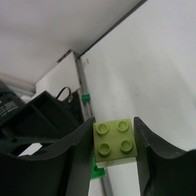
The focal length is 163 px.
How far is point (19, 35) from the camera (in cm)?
57.4
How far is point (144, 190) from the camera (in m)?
0.082
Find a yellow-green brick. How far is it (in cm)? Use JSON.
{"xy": [114, 141], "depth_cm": 12.3}
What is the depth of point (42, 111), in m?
0.203
